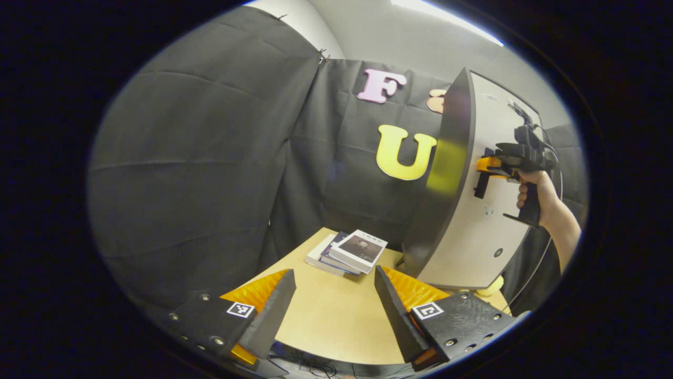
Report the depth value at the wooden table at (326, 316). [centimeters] It's 36 centimeters away.
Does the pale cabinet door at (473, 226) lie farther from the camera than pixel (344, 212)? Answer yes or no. no
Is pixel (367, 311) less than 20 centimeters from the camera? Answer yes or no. no
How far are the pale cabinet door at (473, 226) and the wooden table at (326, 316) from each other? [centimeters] It's about 51 centimeters.
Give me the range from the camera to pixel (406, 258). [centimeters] That's 57 centimeters.
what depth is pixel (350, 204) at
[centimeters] It's roughly 91 centimeters from the lens.
